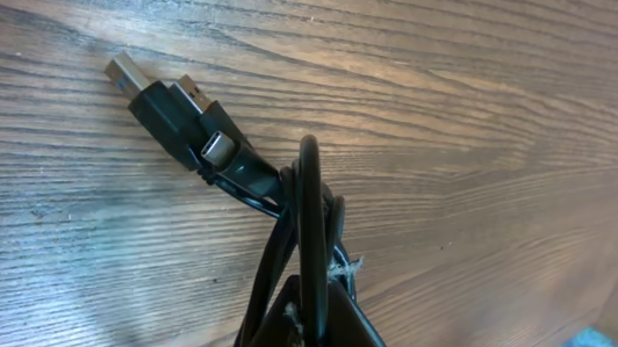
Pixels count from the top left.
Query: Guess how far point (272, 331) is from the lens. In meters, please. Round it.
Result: ~0.07 m
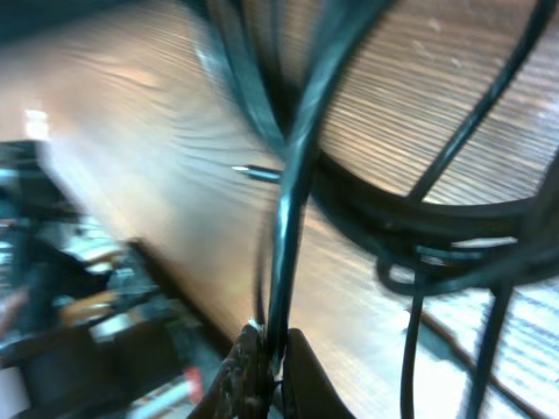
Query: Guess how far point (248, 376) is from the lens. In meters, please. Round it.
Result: ~0.07 m
